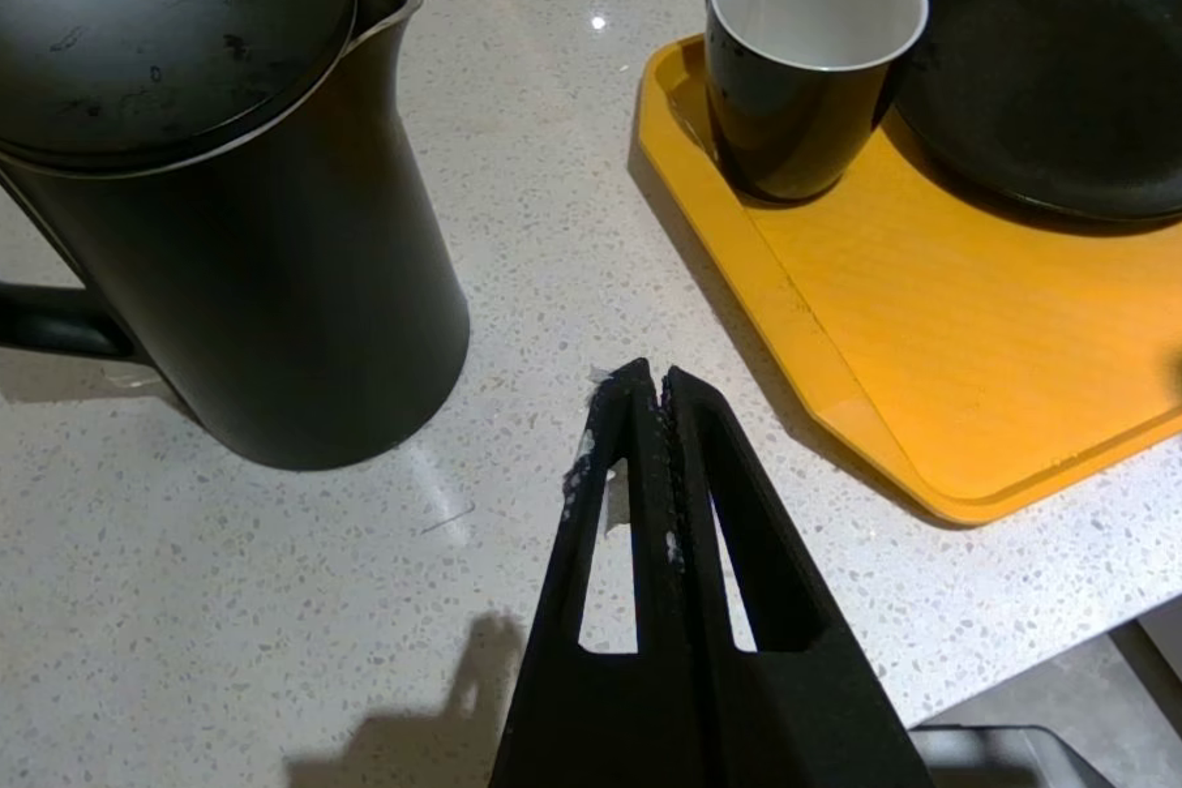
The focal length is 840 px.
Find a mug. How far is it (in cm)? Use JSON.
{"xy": [813, 9], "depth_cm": 39.2}
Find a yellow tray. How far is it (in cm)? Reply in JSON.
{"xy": [1003, 345], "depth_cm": 38.8}
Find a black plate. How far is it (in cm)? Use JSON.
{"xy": [1084, 90], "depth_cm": 44.1}
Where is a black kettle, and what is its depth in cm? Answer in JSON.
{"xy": [157, 81], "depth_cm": 22.0}
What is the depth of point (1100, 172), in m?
0.42
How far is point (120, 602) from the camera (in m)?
0.35
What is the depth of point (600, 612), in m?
0.34
